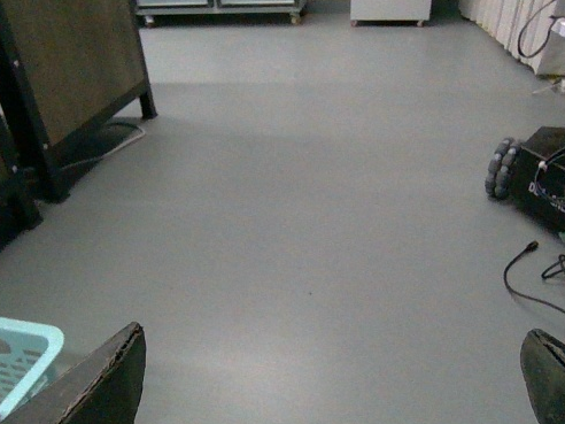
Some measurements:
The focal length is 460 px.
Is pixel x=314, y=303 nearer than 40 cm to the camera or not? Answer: No
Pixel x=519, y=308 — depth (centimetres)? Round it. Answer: About 82 cm
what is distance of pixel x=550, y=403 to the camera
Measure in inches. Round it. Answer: About 3 in
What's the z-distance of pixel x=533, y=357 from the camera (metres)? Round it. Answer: About 0.09 m
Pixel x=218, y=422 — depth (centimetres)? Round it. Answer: About 65 cm
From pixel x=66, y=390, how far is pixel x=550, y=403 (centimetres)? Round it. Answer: About 9 cm
